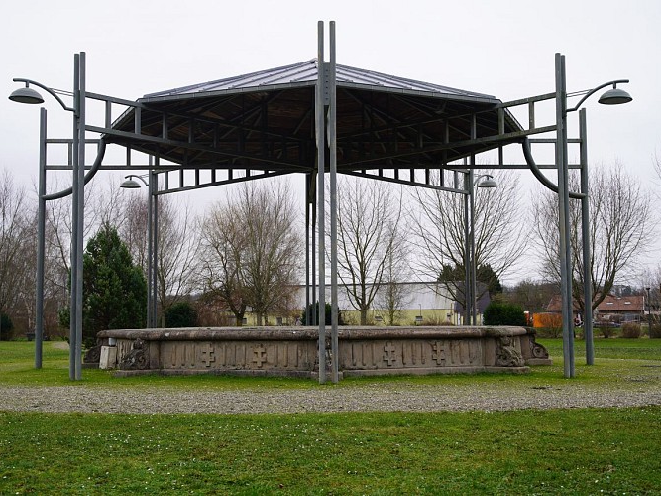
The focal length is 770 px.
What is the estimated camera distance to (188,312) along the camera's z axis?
35496 millimetres

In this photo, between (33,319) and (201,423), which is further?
(33,319)

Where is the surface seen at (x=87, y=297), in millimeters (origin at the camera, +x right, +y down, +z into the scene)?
(-7566, 1528, 23829)

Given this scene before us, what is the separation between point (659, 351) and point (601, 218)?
46.9 feet

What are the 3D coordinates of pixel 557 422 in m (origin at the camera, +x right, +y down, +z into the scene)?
(2.49, 1.91, 8.44)

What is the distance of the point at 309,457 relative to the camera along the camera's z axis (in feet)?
21.8

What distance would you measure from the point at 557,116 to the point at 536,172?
142 cm

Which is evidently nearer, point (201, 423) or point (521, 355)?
point (201, 423)

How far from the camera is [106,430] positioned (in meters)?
8.07

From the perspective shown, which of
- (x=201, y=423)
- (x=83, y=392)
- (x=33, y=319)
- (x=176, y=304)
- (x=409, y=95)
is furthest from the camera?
(x=33, y=319)

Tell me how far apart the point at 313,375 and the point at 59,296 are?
147 ft

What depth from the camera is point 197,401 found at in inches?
419

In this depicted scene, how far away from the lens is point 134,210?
4735 cm

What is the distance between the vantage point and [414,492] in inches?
217

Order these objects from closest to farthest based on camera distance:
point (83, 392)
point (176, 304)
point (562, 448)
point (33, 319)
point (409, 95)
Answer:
point (562, 448) → point (83, 392) → point (409, 95) → point (176, 304) → point (33, 319)

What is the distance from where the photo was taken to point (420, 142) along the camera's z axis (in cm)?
1793

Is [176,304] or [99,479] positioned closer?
[99,479]

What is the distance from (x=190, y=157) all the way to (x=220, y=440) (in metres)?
15.1

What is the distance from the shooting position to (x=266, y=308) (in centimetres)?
4165

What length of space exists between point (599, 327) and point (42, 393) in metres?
37.6

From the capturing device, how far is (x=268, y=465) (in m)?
6.34

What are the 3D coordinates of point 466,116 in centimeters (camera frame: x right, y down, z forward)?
(301, -292, 1706)

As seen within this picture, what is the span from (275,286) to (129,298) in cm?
1857
